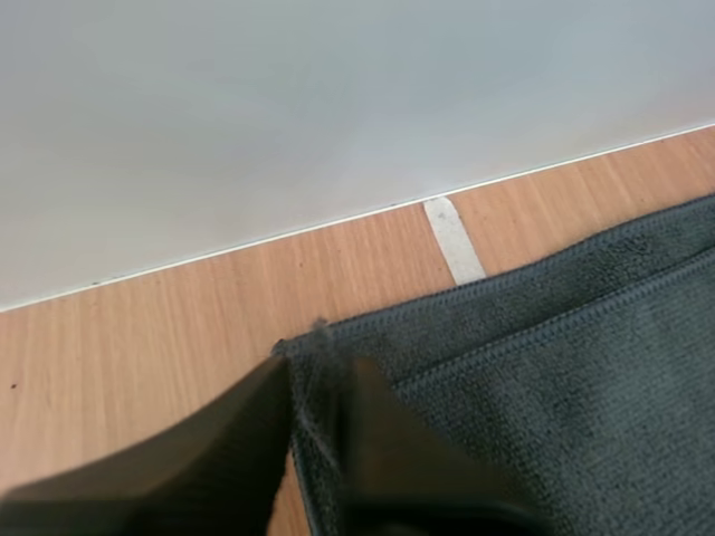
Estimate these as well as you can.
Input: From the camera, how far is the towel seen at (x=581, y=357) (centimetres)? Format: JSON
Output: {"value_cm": 13.7}
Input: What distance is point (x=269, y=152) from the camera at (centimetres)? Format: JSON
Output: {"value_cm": 11.2}
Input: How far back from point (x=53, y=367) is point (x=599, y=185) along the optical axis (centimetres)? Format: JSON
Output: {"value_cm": 2.8}
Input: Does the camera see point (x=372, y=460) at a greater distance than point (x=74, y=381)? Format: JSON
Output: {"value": false}
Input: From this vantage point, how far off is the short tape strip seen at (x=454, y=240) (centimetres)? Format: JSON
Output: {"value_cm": 15.9}
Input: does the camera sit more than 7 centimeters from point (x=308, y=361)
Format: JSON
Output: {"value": true}
